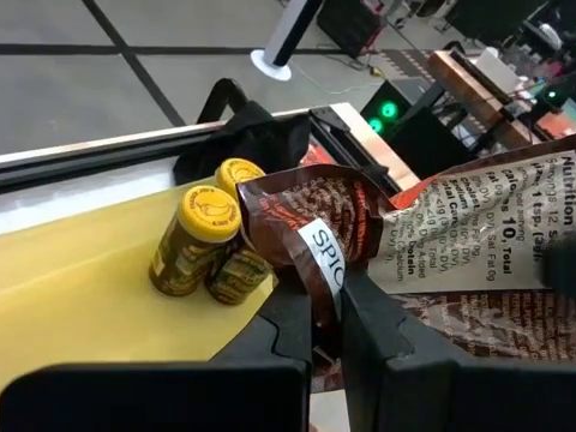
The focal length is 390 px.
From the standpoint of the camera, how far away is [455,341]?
0.363 feet

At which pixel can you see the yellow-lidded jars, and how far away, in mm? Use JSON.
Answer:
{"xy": [205, 240], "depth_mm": 293}

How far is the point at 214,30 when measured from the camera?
2536 mm

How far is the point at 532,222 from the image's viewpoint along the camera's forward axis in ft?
0.347

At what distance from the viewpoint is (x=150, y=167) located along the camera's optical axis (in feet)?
1.443

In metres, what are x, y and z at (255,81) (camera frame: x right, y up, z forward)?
(-0.203, 0.826, 2.384)

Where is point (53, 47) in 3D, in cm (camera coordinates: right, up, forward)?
(-104.4, 74.9, 171.3)

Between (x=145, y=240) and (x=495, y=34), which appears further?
(x=495, y=34)

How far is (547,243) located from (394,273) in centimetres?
4.1

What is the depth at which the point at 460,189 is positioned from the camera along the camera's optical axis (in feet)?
0.368

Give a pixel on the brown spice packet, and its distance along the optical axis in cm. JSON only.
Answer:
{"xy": [463, 228], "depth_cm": 11.0}

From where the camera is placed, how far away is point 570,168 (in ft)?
0.350

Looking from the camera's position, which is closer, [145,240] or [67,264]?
[67,264]

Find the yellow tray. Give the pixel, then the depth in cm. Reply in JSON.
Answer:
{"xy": [43, 288], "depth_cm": 31.2}

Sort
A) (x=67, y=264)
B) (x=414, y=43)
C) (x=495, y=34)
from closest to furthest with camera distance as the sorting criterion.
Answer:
(x=67, y=264)
(x=495, y=34)
(x=414, y=43)

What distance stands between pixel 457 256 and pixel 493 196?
0.019m

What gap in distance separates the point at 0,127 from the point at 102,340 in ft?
4.617

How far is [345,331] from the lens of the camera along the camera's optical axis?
0.268ft

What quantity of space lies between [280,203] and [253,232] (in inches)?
0.47

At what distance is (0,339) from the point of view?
27.9 centimetres
